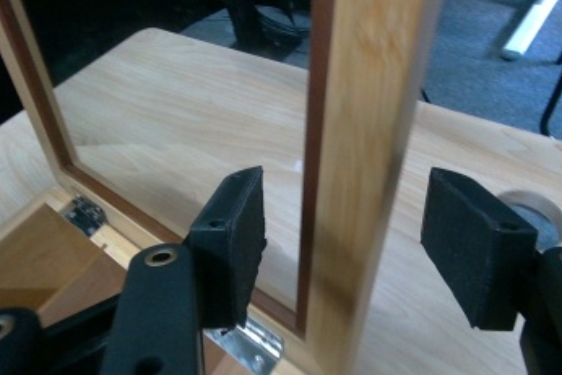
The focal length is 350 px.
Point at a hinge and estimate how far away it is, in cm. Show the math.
Pixel: (249, 343)
Endpoints: (234, 357), (258, 323)
Apparent size = √((258 - 234)² + (357 - 323)²) = 42 px
True size ≈ 1.8 cm
Distance = focal length · true size / apparent size = 350 · 1.8 / 42 = 15.0 cm
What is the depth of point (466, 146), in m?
0.293
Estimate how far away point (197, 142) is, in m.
0.351
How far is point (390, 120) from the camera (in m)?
0.079
